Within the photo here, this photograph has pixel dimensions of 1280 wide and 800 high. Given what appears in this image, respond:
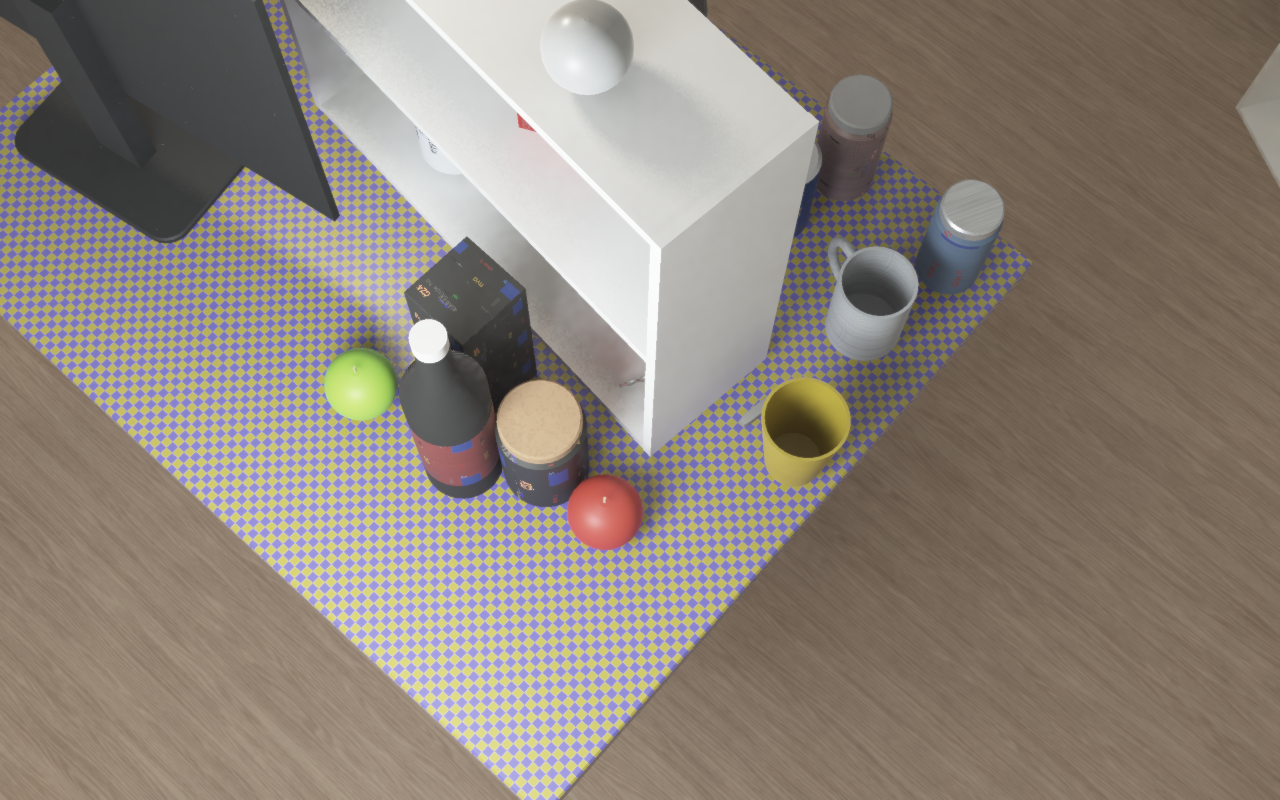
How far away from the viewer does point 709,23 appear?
3.792 ft

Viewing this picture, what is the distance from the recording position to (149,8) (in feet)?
4.190

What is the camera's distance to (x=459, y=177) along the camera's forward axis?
1.599 m

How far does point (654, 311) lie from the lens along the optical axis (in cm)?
119.3

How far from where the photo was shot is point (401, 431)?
4.958 feet

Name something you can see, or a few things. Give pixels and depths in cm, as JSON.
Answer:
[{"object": "bottle", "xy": [450, 414], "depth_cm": 130.0}, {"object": "box", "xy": [479, 315], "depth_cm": 134.0}]

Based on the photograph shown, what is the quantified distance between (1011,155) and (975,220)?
1.091 m

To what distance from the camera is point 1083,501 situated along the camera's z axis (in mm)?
2277

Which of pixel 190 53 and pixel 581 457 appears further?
pixel 581 457

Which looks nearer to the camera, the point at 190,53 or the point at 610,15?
the point at 610,15

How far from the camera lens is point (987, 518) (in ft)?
7.436

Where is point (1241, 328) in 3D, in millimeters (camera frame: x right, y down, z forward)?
(915, -109, 2379)

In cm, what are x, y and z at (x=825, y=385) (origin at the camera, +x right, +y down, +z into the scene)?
(16.8, -1.3, 141.4)

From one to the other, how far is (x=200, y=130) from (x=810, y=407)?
629 millimetres

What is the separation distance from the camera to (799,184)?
1204mm

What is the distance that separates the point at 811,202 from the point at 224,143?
56.5 cm

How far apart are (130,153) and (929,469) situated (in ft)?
4.042

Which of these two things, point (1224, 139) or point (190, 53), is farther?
point (1224, 139)
